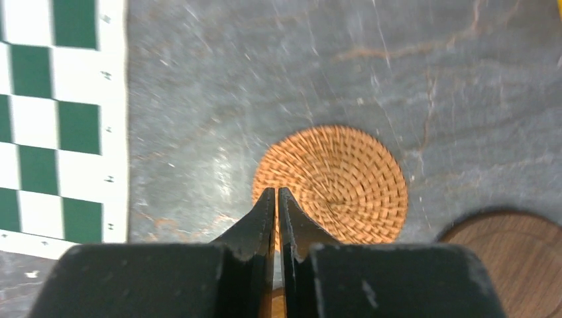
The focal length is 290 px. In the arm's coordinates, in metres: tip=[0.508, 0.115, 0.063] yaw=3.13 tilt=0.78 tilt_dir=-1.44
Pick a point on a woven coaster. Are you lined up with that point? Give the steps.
Woven coaster: pixel (331, 162)
Where the gripper would land if lowered straight down: (286, 179)
Gap right in the image ≈ 0.029 m
Gap up in the image ≈ 0.011 m
Image right, in the arm's axes = (cos(yaw), sin(yaw)) = (cos(3.13), sin(3.13)) = (-1.000, 0.012)
Image up, in the arm's axes = (-sin(yaw), cos(yaw)) = (-0.012, -1.000)
Move = gap right × image right + gap up × image up = 0.029 × (-1.000, 0.012) + 0.011 × (-0.012, -1.000) = (-0.029, -0.011) m
Goal = tip + move = (0.508, 0.115) + (-0.029, -0.011) = (0.479, 0.104) m
Length of the move = √((-0.029)² + (-0.011)²) = 0.031 m
Lined up (within 0.02 m)? 0.031 ≥ 0.02, so no
